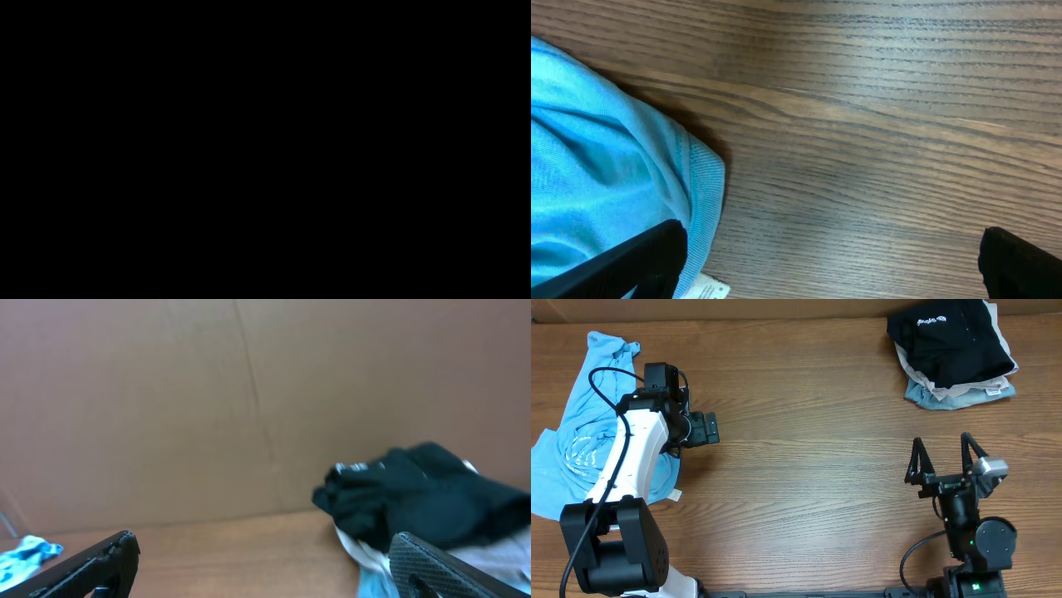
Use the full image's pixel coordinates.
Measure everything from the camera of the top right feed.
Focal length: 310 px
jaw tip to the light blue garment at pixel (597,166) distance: 0.146 m
